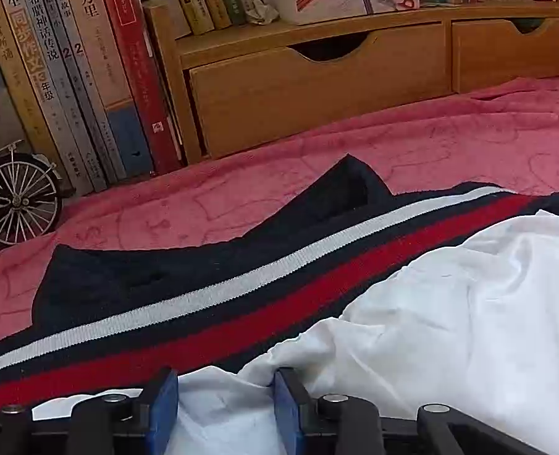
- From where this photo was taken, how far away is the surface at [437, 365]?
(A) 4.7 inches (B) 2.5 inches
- (A)
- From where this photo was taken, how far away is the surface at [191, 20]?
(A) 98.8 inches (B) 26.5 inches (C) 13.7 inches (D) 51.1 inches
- (C)
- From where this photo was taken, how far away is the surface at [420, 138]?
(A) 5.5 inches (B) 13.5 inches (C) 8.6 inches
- (B)
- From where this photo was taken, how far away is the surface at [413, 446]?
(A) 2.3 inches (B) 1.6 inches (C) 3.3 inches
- (C)
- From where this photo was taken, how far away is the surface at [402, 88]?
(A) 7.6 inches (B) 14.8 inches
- (B)
